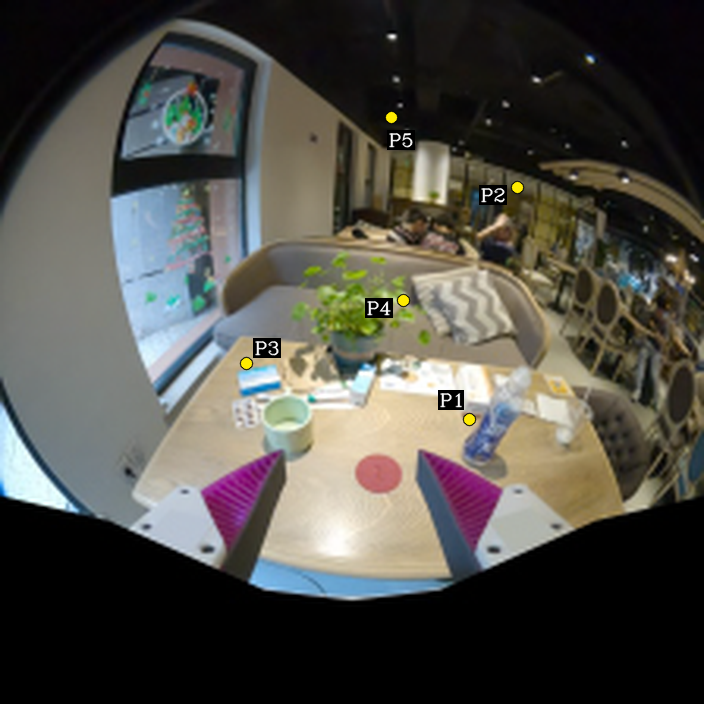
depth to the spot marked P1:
63.1 centimeters
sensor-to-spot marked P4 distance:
68.8 centimeters
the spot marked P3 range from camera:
76.8 centimeters
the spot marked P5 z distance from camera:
379.2 centimeters
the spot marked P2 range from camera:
469.5 centimeters
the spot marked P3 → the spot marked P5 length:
555.2 centimeters
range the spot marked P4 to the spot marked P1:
34.8 centimeters
